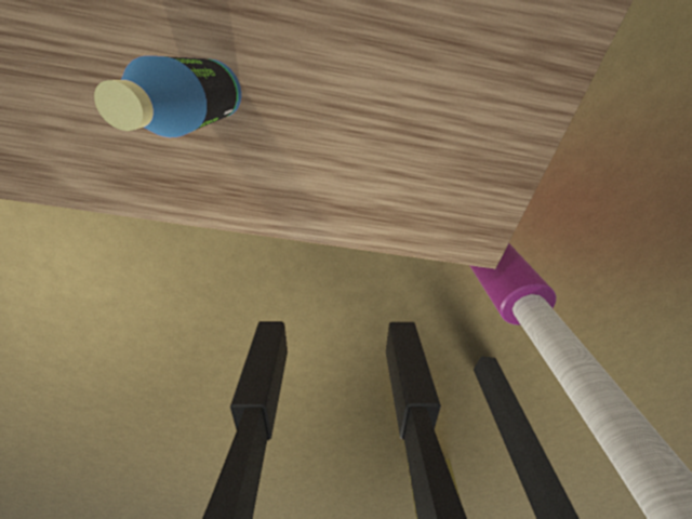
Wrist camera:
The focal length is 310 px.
(1) What distance is the bottle near (169,95) from the camera at, in centimetres? Just the number.
Solution: 23
(2) Report the point-to-point distance between the bottle near (169,95) and point (654,34). Measure in centimetres. Just the number.
Solution: 148
(3) camera-to-point (349,316) minus camera-to-point (654,34), in centimetres? Just the number.
Solution: 64
(4) What margin of depth does point (116,350) have over point (511,16), in centimetres? Just the number.
Solution: 144
(5) What is the distance between point (349,316) and point (116,350), measured point to point, in centimetres? Just the number.
Solution: 137
(6) Camera distance of point (12,290), in centimetres? Just the number.
Solution: 152
(7) Would you say point (226,400) or point (258,225) is farther from the camera?
Solution: point (226,400)
